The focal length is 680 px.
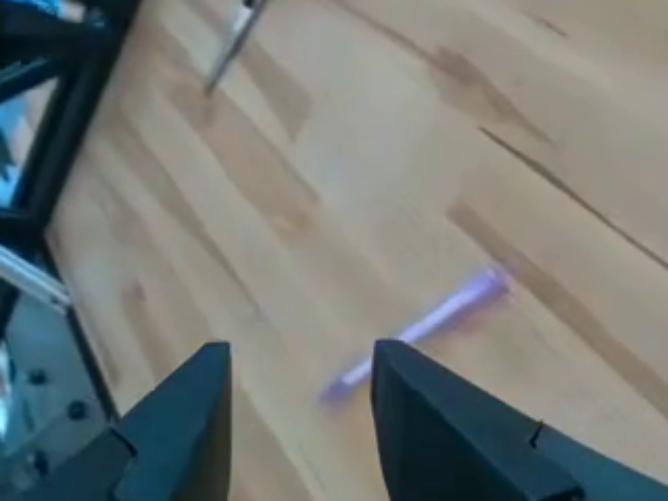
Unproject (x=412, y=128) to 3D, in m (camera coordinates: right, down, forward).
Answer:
(0.041, -0.067, 0.380)

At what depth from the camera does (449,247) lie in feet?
1.159

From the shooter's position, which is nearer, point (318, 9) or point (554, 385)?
point (554, 385)

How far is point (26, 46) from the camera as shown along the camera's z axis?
0.334 metres

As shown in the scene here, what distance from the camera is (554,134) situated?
0.323 m

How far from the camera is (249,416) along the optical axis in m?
0.445

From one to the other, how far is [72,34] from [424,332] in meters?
0.238

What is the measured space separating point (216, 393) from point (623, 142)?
26.4 cm

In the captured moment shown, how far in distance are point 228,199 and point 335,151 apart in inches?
4.21

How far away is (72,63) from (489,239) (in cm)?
46.9

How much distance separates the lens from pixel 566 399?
30.3 centimetres

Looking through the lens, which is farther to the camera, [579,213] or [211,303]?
[211,303]

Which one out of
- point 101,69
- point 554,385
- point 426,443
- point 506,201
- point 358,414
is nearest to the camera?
point 426,443

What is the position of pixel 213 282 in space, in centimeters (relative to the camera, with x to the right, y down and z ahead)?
(-8.8, 2.3, 49.1)

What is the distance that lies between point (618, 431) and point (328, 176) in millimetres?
213

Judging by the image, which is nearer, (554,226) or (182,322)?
(554,226)

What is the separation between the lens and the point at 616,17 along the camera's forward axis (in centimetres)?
30.9

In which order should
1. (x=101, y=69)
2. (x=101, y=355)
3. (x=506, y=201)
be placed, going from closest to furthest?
(x=506, y=201), (x=101, y=355), (x=101, y=69)

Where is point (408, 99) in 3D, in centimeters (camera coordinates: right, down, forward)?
(4.0, -8.3, 38.4)

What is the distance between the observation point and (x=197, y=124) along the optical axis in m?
0.531

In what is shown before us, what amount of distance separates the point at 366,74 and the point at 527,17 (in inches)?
3.98

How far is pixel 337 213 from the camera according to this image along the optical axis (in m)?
0.412

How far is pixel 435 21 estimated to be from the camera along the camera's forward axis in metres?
0.378
